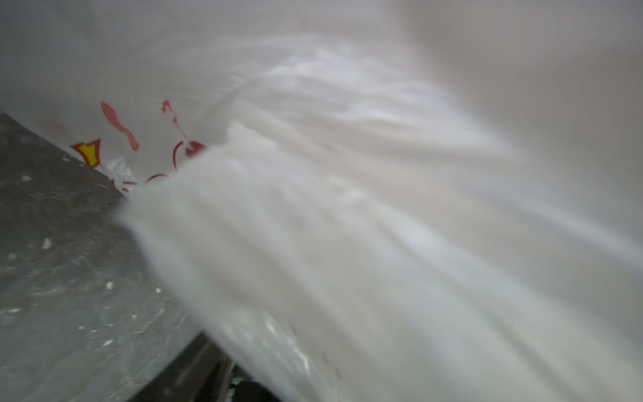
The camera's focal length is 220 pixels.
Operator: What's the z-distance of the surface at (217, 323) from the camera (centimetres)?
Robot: About 8.0 centimetres from the camera.
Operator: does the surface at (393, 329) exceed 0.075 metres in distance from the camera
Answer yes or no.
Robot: yes
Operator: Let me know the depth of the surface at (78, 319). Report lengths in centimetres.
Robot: I'd say 18.4 centimetres.
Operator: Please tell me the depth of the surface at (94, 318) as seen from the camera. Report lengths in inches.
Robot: About 7.7 inches.
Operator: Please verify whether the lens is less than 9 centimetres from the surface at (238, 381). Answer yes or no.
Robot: no
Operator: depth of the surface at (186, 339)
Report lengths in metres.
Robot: It's about 0.302 metres away.
